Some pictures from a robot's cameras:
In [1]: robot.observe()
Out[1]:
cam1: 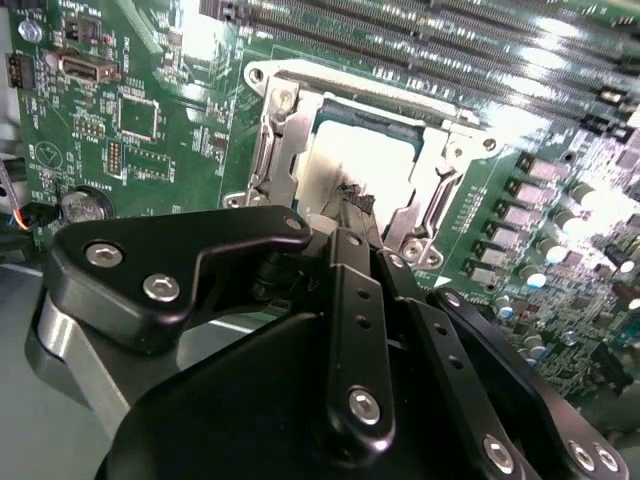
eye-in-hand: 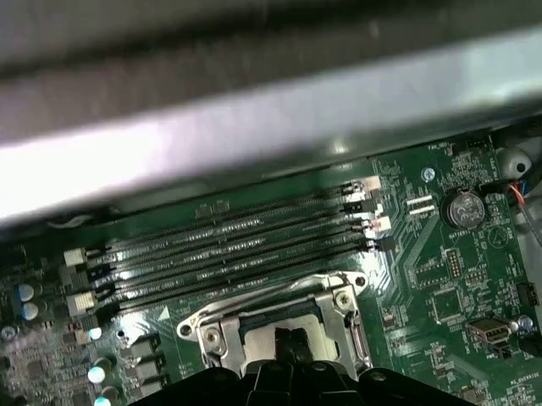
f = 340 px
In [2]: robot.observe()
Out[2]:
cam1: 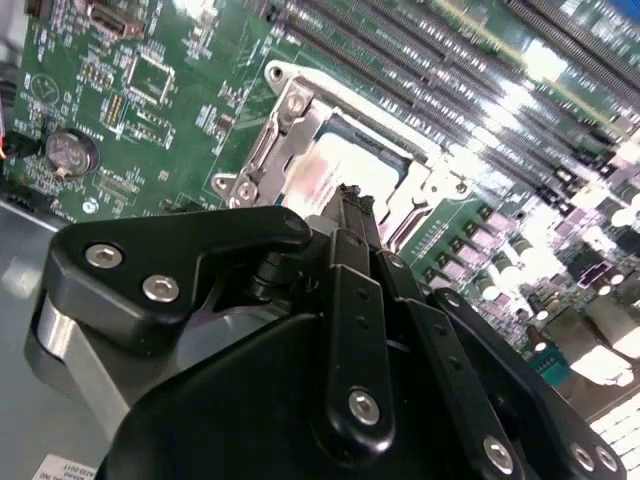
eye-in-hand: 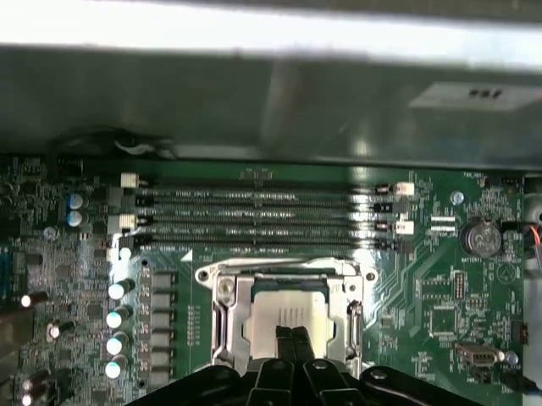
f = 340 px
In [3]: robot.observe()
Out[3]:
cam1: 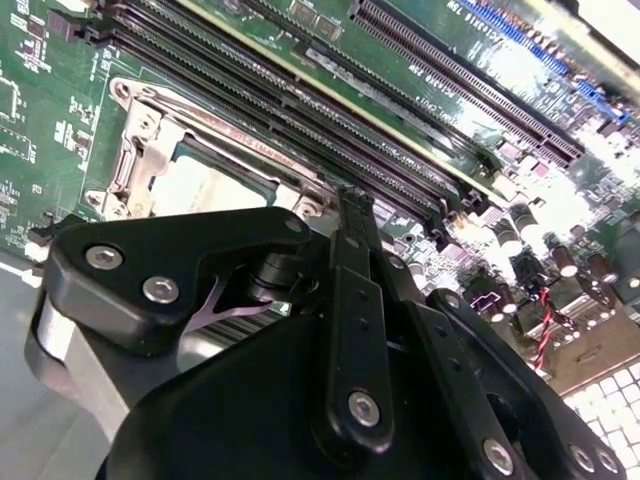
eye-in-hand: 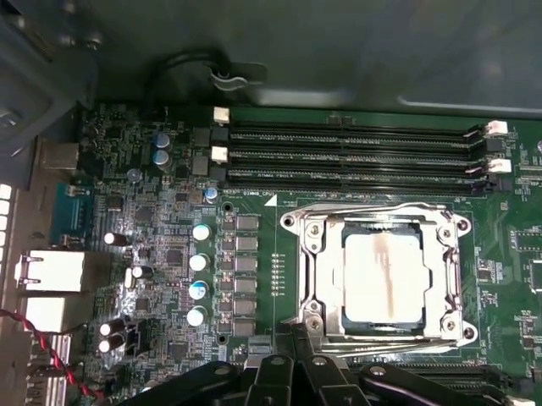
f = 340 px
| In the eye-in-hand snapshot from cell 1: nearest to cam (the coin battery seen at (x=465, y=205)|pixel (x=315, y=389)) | pixel (x=315, y=389) |
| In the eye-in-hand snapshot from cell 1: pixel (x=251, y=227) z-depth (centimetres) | 17.3 |
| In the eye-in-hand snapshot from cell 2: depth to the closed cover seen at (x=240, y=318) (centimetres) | 17.9 |
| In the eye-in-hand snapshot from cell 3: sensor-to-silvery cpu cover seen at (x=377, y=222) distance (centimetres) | 17.3 |
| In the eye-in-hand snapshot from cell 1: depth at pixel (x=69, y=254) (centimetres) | 14.8 |
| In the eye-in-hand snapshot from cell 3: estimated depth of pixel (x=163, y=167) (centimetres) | 17.5 |
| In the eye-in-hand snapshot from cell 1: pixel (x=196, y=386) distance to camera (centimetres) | 9.3 |
